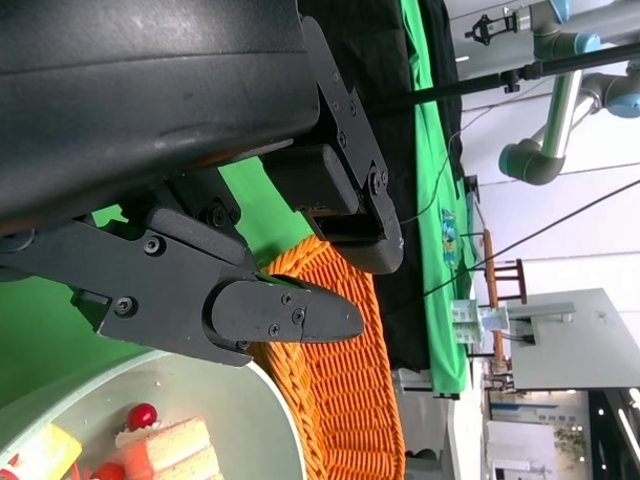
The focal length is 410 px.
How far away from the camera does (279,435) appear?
221 millimetres

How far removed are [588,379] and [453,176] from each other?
68.4cm

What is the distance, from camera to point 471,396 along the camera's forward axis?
56.06 inches

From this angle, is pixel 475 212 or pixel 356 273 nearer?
pixel 356 273

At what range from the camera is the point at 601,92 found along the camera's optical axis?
137.4 centimetres

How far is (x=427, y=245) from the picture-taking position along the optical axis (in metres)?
0.85

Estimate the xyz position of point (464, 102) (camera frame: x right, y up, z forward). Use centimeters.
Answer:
(62.2, 59.5, 175.2)

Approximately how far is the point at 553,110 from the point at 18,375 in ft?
4.55

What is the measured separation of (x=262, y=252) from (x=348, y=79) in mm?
508

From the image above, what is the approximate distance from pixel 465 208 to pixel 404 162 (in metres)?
0.63

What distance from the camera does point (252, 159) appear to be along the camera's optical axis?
402 mm

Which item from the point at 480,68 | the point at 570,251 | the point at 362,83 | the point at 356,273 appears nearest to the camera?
the point at 356,273

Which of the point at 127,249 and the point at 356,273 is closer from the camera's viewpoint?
the point at 127,249

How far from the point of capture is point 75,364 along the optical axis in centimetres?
21.5

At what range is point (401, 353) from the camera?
37.37 inches

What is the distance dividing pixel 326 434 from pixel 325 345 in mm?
98

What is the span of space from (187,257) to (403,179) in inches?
29.88

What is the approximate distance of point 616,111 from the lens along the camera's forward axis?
1357 mm

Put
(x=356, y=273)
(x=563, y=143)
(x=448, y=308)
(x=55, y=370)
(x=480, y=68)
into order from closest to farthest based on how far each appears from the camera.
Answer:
(x=55, y=370)
(x=356, y=273)
(x=448, y=308)
(x=563, y=143)
(x=480, y=68)

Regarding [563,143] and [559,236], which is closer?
[563,143]

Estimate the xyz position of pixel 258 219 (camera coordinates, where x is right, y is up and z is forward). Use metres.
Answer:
(-0.059, 0.020, 0.395)

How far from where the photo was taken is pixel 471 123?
1.79 meters

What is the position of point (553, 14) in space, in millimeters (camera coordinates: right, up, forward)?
(657, 637, 1127)
